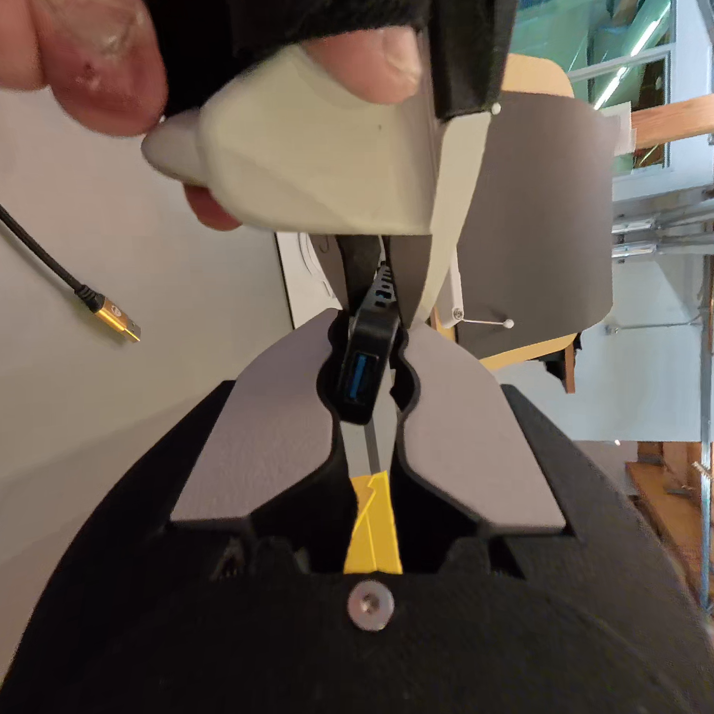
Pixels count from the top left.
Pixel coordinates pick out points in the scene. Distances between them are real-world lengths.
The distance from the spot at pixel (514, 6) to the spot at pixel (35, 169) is 9.3 in.
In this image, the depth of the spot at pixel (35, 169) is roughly 7.7 in.
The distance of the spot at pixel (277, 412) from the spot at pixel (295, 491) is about 0.8 in.
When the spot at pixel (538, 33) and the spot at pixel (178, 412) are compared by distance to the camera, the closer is the spot at pixel (178, 412).
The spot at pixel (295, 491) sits 2.7 in from the camera.
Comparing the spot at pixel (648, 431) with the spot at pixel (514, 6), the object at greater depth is the spot at pixel (648, 431).
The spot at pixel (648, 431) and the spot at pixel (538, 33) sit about 191.3 in from each other.
